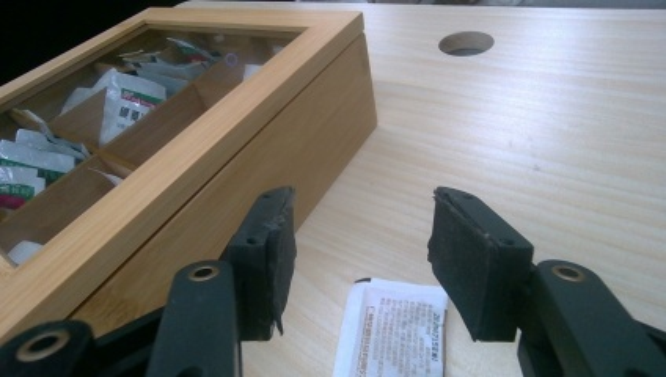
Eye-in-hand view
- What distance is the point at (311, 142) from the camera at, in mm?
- 201 mm.
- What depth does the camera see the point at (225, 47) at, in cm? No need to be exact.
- 26 cm.
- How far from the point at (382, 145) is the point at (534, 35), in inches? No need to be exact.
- 8 in.
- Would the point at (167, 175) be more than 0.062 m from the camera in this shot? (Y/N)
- Y.
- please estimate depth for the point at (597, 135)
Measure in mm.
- 218 mm.
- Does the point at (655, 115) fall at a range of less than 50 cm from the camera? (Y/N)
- Y.
